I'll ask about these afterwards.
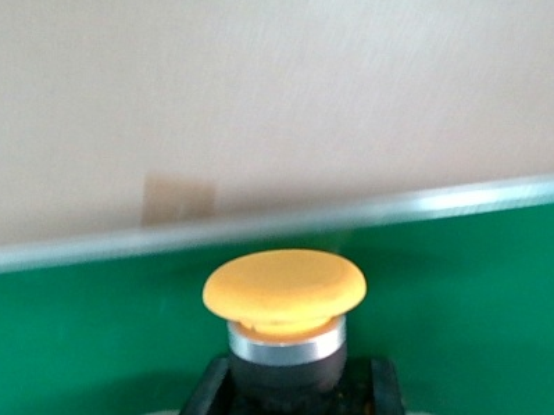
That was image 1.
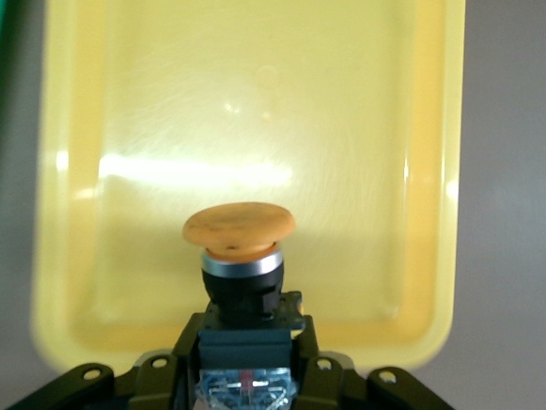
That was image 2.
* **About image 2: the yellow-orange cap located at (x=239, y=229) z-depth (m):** 0.13
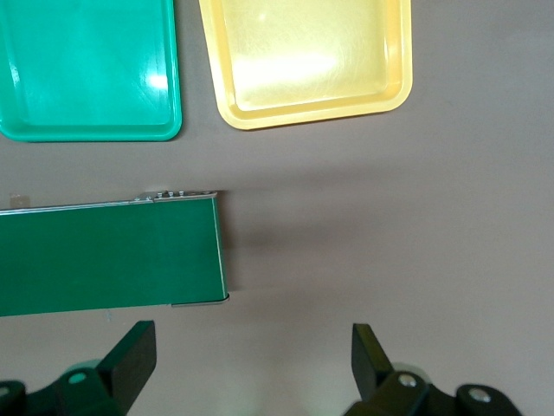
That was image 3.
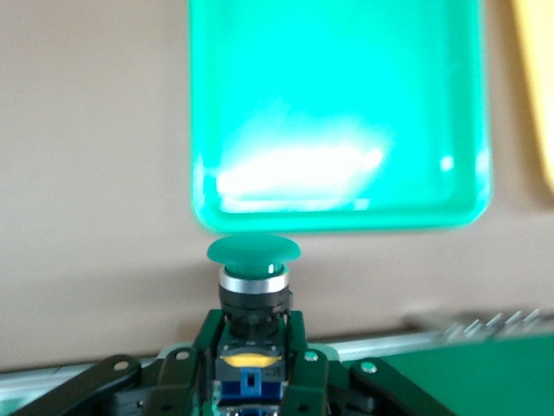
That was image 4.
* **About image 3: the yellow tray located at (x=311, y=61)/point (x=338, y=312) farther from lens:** point (x=338, y=312)
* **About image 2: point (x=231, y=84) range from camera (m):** 0.25
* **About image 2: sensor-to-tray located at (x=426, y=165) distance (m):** 0.26
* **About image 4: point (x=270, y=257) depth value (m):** 0.13
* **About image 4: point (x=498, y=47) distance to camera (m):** 0.32
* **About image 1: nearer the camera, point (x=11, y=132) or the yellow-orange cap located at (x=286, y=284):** yellow-orange cap located at (x=286, y=284)
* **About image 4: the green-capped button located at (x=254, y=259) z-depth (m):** 0.13
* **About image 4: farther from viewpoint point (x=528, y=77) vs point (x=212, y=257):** point (x=528, y=77)
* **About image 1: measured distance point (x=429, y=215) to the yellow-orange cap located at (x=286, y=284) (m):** 0.04
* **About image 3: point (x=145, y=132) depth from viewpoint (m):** 0.47
